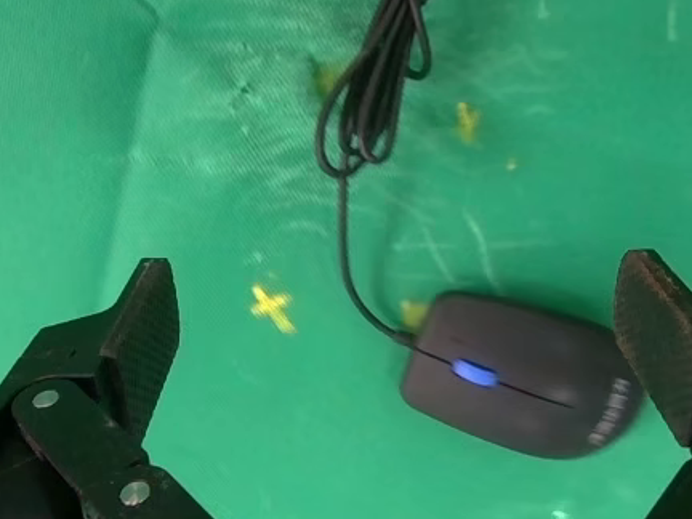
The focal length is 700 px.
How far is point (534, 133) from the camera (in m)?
0.279
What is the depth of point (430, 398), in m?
0.292
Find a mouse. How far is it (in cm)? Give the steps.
Pixel: (518, 374)
Edges: (411, 350), (640, 408)
Span in the image = sqrt((640 - 411)^2 + (408 - 350)^2) = 236 px
Real span: about 9.6 cm
Depth = focal length * real span / span in the image = 700 * 9.6 / 236 = 28.5 cm
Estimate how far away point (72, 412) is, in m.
0.096
